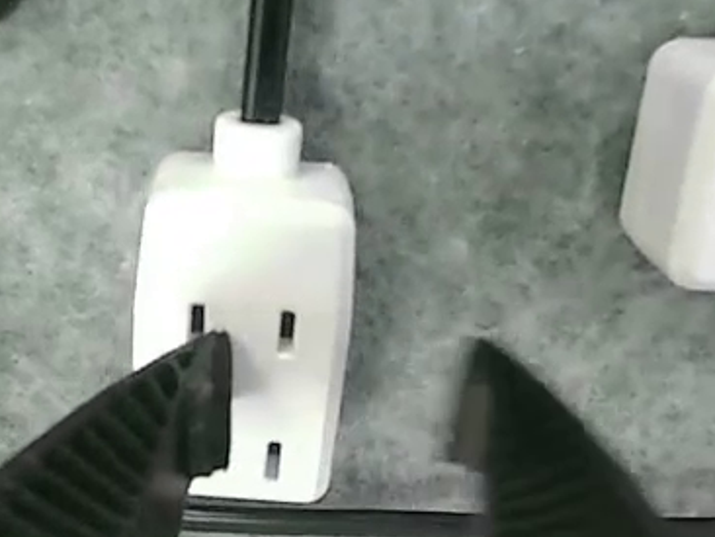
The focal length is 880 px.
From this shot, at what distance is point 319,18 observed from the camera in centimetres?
11.7

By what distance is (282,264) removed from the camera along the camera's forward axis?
113mm

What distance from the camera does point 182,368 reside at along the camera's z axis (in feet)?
0.378

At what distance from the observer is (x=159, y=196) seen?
11.1 cm

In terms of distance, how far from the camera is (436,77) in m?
0.122

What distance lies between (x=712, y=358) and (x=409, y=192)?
5.7 cm

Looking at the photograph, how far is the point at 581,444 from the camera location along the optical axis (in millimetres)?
108

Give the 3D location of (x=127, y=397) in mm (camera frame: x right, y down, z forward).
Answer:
(-29, 16, 109)

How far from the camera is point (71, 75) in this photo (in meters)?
0.119

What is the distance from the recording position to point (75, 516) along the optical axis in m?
0.092

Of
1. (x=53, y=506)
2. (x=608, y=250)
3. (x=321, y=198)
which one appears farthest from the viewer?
(x=608, y=250)

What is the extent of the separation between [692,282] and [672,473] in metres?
0.054

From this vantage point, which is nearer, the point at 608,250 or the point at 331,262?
the point at 331,262

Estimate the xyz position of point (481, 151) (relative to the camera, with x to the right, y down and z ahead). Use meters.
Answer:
(0.018, -0.017, 0.128)

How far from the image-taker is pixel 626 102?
125mm

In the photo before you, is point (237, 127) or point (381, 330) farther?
point (381, 330)

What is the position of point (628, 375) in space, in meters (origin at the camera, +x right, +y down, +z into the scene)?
(0.043, 0.017, 0.147)

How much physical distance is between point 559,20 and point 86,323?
0.084 metres

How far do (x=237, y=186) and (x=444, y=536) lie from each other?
7.3 centimetres

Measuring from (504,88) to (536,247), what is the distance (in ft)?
0.084

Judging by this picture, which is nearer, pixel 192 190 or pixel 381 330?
pixel 192 190

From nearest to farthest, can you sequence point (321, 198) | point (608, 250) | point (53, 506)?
point (53, 506) → point (321, 198) → point (608, 250)

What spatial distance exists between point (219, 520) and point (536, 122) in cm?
8.2
